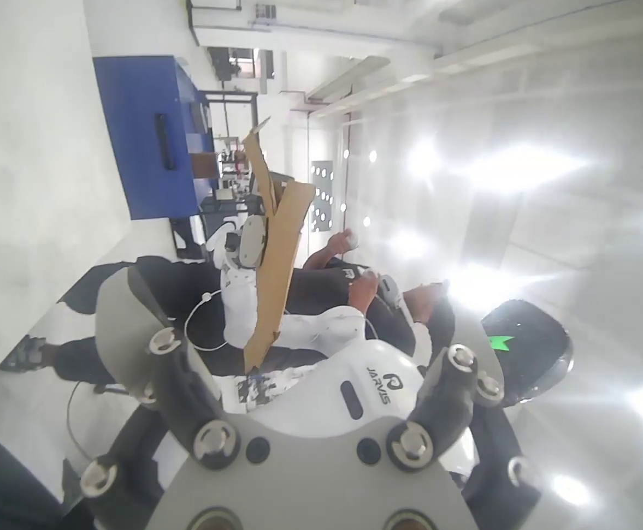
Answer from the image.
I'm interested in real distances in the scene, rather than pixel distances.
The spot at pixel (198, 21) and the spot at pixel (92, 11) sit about 4.26 metres from each other.
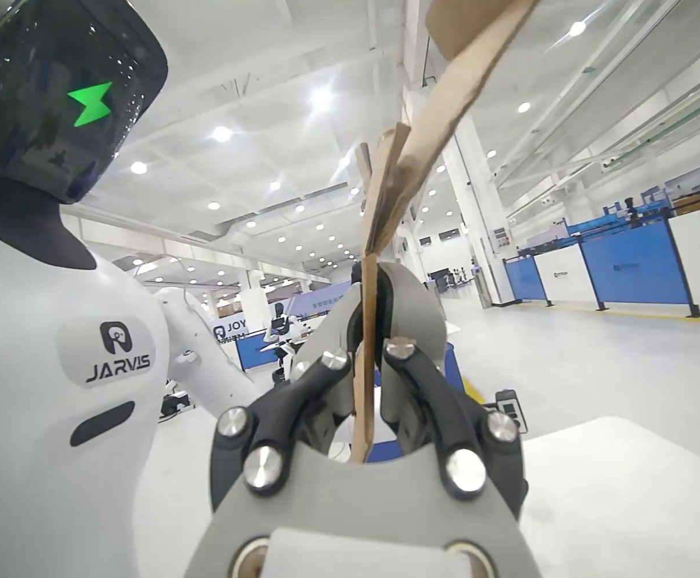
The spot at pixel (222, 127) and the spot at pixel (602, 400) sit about 5.04 metres from each other.
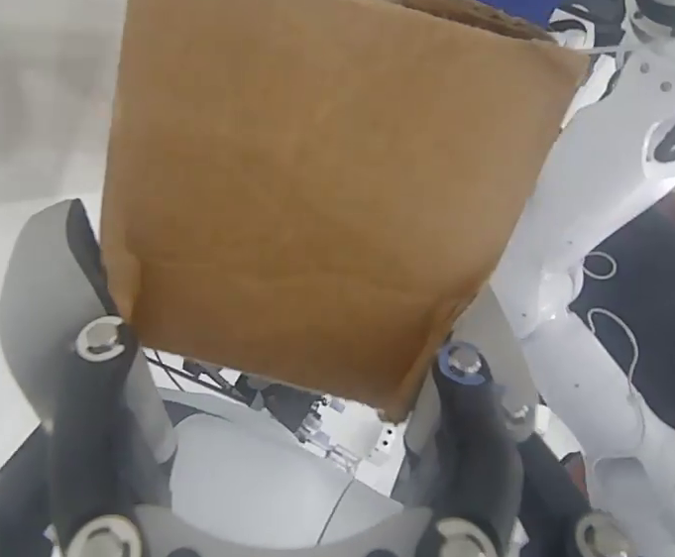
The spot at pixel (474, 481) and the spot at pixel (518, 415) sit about 0.02 metres from each other.
